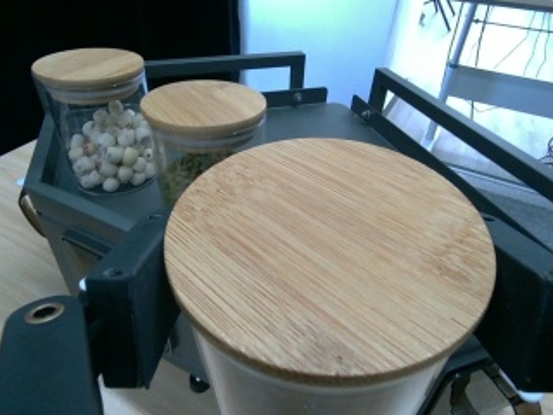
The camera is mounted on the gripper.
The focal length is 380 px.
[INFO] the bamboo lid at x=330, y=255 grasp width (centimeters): 5.3
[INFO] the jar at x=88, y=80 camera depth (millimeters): 220
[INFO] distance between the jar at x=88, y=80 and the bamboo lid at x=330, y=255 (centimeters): 21.7
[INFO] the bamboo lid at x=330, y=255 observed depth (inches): 2.4
